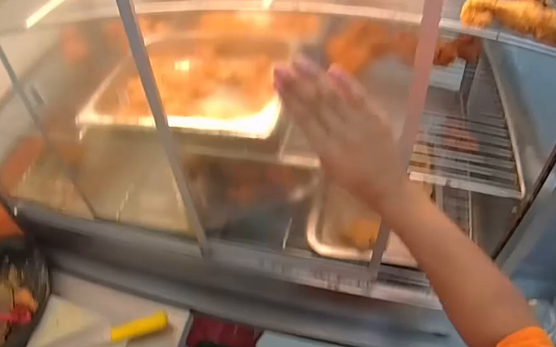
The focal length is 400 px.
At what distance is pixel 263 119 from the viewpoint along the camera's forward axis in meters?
0.527

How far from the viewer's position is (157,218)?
0.759 meters

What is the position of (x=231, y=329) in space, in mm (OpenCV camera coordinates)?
(-170, 569, 1364)

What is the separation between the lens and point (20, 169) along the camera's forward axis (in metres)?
0.857

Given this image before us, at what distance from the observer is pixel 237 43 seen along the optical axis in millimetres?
698

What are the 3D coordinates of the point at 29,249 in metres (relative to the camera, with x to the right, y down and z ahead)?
(-0.626, 0.176, 0.841)

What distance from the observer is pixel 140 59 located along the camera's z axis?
0.406 metres

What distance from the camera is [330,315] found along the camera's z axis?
3.104 ft

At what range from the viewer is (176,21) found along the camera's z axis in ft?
2.494

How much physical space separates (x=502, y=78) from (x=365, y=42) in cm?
27.5

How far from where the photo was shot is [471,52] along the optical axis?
0.690 metres

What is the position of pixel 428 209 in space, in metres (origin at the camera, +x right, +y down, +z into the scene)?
(0.159, 0.035, 0.395)

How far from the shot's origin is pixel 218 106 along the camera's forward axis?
653mm

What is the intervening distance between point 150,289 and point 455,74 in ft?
2.954
